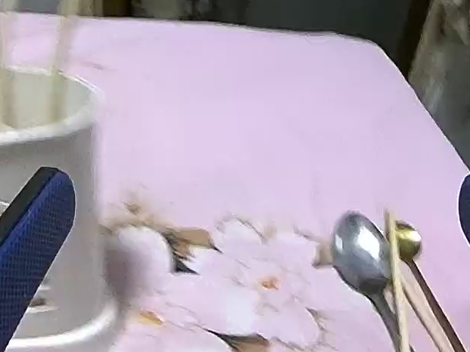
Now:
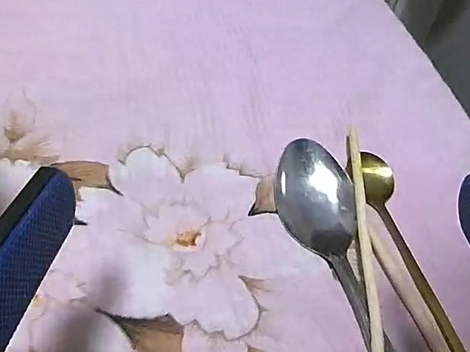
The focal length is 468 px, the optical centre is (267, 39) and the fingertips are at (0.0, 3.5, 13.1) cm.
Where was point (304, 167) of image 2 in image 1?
[353, 232]
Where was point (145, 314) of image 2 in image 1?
[241, 333]
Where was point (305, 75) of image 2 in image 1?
[355, 164]
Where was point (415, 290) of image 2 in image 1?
[435, 320]
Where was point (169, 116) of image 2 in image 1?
[252, 196]
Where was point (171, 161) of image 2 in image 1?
[255, 229]
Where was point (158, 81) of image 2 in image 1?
[241, 169]
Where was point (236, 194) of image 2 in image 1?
[304, 253]
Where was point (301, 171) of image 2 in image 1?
[351, 235]
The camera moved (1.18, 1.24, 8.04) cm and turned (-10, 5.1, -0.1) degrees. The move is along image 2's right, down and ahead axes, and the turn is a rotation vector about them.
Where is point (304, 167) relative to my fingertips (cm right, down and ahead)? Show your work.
Same point in image 1: (353, 232)
Lens distortion: too large to triangulate
Depth by eye ≈ 20.3 cm
Right of the camera ≈ 1.7 cm
Down from the camera ≈ 5.7 cm
From the fingertips = (right, down, depth) − fingertips = (1.7, 5.7, 20.3) − (0.0, 3.5, 13.1) = (1.7, 2.2, 7.2) cm
Between the fingers? no
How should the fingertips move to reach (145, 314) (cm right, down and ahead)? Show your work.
Same point in image 1: (241, 333)
Lens distortion: too large to triangulate
Depth by eye ≈ 14.3 cm
Right of the camera ≈ -4.4 cm
Down from the camera ≈ 9.9 cm
From the fingertips = (right, down, depth) − fingertips = (-4.4, 9.9, 14.3) − (0.0, 3.5, 13.1) = (-4.4, 6.4, 1.2) cm
Between the fingers? no
